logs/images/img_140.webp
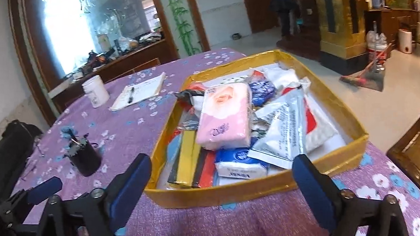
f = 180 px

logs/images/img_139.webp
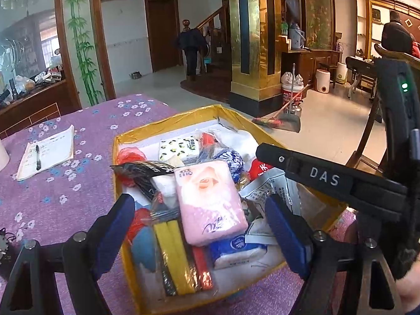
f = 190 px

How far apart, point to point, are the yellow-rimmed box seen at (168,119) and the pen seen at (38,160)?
The direct distance between the yellow-rimmed box seen at (168,119) and the pen seen at (38,160) works out to 35.5 centimetres.
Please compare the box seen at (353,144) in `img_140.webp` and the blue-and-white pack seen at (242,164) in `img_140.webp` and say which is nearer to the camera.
Checking the box seen at (353,144) in `img_140.webp` against the blue-and-white pack seen at (242,164) in `img_140.webp`, the one with less depth is the box.
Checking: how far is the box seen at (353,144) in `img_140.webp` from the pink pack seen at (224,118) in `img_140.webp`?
Measured in 3D, the distance from the box seen at (353,144) in `img_140.webp` to the pink pack seen at (224,118) in `img_140.webp` is 13.2 centimetres.
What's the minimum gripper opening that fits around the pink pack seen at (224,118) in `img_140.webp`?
The real-world width of the pink pack seen at (224,118) in `img_140.webp` is close to 5.7 centimetres.
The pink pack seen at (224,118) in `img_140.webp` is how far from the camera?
The camera depth at the pink pack seen at (224,118) in `img_140.webp` is 18.8 centimetres.
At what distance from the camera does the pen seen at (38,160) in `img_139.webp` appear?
The camera sees the pen seen at (38,160) in `img_139.webp` at a depth of 35.9 centimetres.
